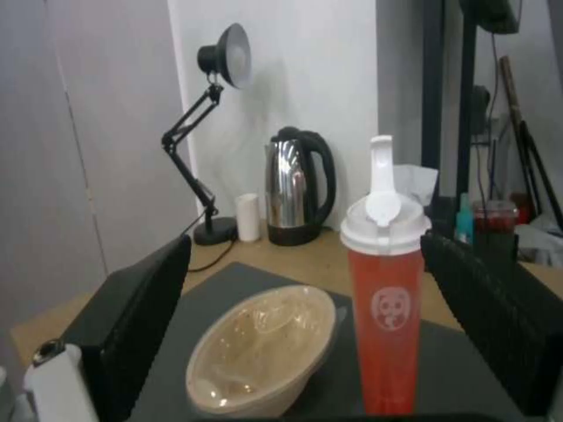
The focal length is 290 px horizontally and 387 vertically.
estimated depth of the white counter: No white counter in this image.
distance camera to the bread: Not visible.
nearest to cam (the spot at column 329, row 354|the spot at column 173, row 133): The spot at column 329, row 354.
